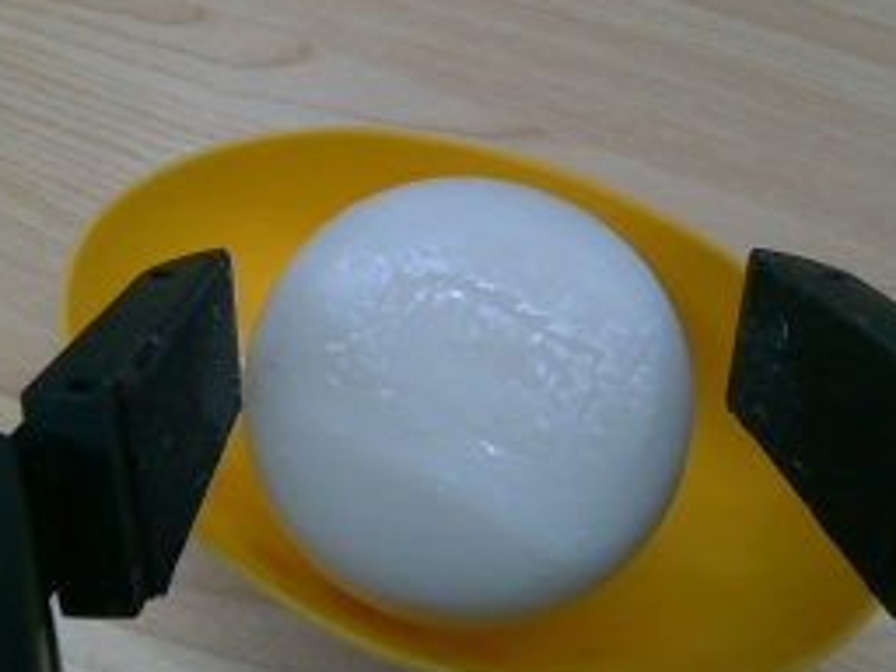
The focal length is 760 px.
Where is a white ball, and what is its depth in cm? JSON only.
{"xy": [467, 390], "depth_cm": 10.2}
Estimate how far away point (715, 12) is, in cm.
20.9
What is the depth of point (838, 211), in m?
0.183
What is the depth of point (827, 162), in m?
0.189
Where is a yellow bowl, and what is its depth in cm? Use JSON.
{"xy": [736, 596], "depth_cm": 10.8}
